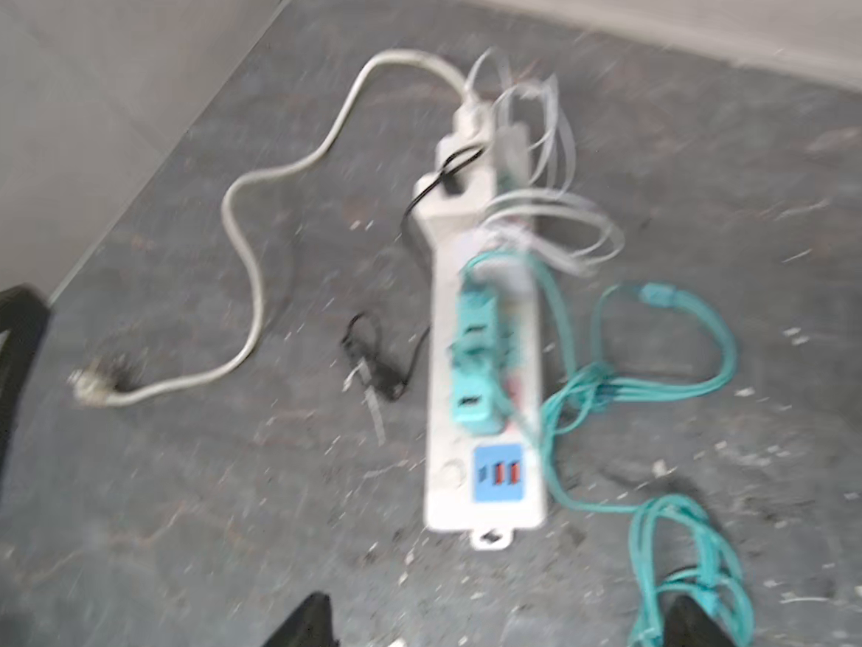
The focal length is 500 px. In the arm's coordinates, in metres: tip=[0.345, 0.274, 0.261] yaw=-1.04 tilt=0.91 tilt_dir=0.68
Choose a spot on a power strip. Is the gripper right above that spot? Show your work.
Power strip: pixel (484, 490)
Spot straight below the gripper: (571, 584)
Error right in the picture ≈ -0.050 m
Error up in the picture ≈ 0.053 m
Picture right, in the arm's axes = (cos(yaw), sin(yaw)) = (cos(-1.04), sin(-1.04)) = (0.506, -0.862)
Picture up, in the arm's axes = (-sin(yaw), cos(yaw)) = (0.862, 0.506)
Move = error right × picture right + error up × picture up = -0.050 × (0.506, -0.862) + 0.053 × (0.862, 0.506) = (0.020, 0.070) m
Target = tip + move = (0.345, 0.274) + (0.020, 0.070) = (0.365, 0.344) m
Length of the move = √(0.020² + 0.070²) = 0.073 m
Lined up (within 0.02 m)? 0.073 ≥ 0.02, so no
